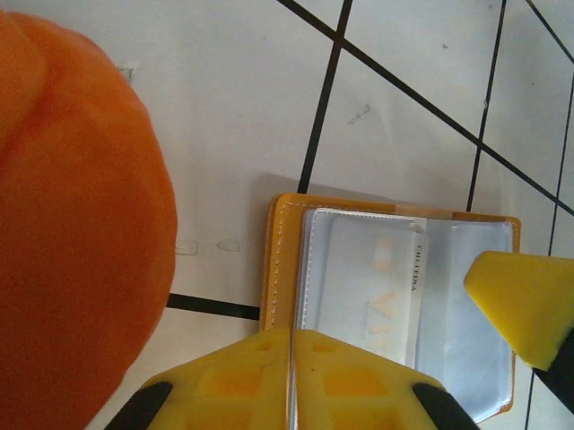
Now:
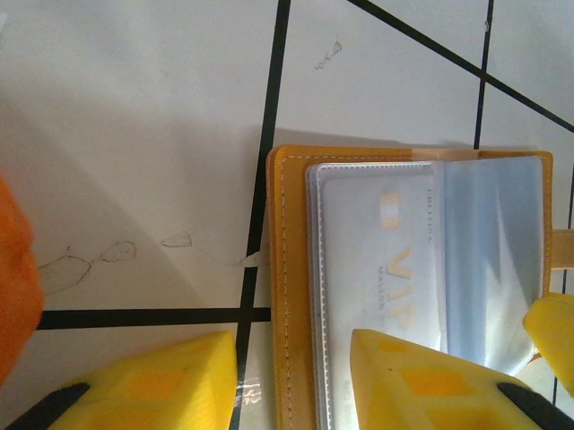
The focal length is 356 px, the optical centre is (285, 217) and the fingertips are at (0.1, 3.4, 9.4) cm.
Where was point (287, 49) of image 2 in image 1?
[329, 105]
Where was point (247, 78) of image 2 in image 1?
[297, 124]
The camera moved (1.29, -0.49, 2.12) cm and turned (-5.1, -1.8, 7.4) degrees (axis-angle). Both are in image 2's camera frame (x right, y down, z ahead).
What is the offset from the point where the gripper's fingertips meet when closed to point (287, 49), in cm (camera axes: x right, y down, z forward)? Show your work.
In image 1: (329, 105)
Lens distortion: small
Corrected for the turn = (329, 105) rotated by (5.1, 1.8, -7.4) degrees = (325, 63)
Shift in x = 325 - 287 = 38 px
Pixels from centre = 325 - 285 = 40 px
Depth = (focal length * move right - pixels from centre * move ahead) / shift = (356 * 1.29 - 40 * 2.12) / 38 = (459.24 - 84.8) / 38 = 374.44 / 38 = 9.9 cm
Right of the camera = (x - centre x) * depth / focal length = (287 - 285) * 9.9 / 356 = 0.1 cm
Down from the camera = (y - centre y) * depth / focal length = (49 - 217) * 9.9 / 356 = -4.7 cm
From the fingertips = (right, down, depth) - fingertips = (0.1, -4.7, 9.9) - (0.1, 3.4, 9.4) = (0.0, -8.1, 0.5) cm
Between the fingers? no
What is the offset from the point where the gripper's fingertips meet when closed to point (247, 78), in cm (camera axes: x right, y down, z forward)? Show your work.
In image 1: (297, 124)
Lens distortion: small
Corrected for the turn = (297, 124) rotated by (5.1, 1.8, -7.4) degrees = (294, 88)
Shift in x = 294 - 247 = 47 px
Pixels from centre = 294 - 285 = 9 px
Depth = (focal length * move right - pixels from centre * move ahead) / shift = (356 * 1.29 - 9 * 2.12) / 47 = (459.24 - 19.08) / 47 = 440.16 / 47 = 9.4 cm
Right of the camera = (x - centre x) * depth / focal length = (247 - 285) * 9.4 / 356 = -1.0 cm
Down from the camera = (y - centre y) * depth / focal length = (78 - 217) * 9.4 / 356 = -3.7 cm
From the fingertips = (right, down, depth) - fingertips = (-1.0, -3.7, 9.4) - (0.1, 3.4, 9.4) = (-1.1, -7.1, 0.0) cm
Between the fingers? no
